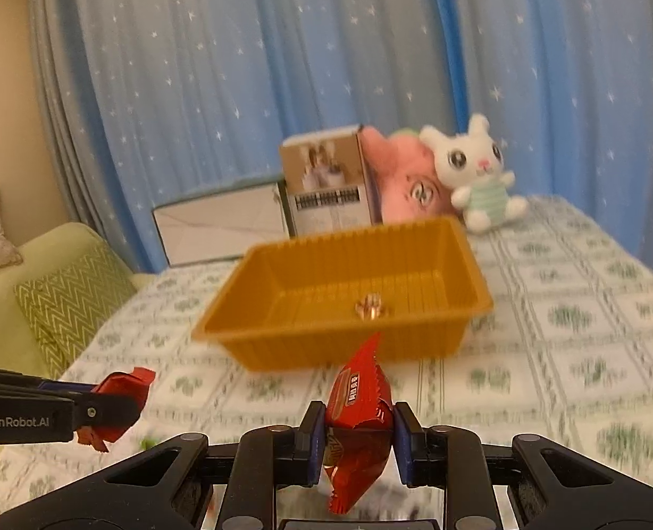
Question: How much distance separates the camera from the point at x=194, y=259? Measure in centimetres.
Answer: 73.9 cm.

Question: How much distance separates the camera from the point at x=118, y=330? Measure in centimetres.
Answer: 55.1 cm.

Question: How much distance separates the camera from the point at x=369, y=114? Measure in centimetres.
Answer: 87.6 cm.

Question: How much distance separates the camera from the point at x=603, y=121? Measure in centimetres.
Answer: 64.8 cm.

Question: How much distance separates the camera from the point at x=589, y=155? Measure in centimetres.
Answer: 69.7 cm.

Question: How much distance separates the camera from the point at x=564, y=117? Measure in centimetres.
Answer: 68.5 cm.

